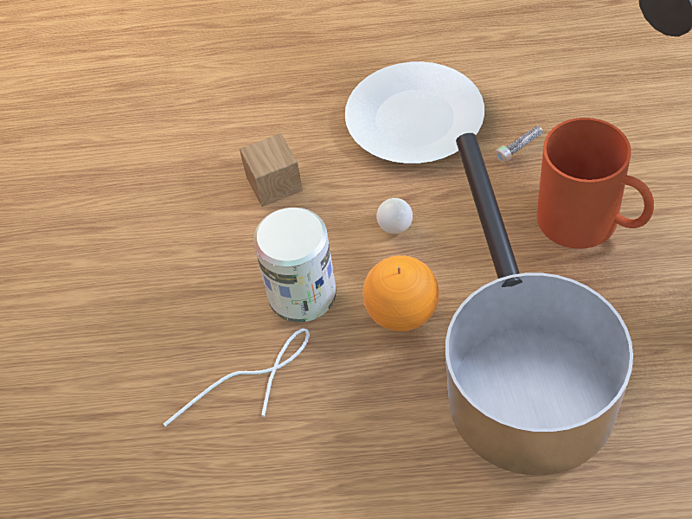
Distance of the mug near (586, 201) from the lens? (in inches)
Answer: It's roughly 43.0 inches from the lens.
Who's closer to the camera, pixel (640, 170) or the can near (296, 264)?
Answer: It's the can near (296, 264).
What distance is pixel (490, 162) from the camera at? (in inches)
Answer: That's 48.8 inches.
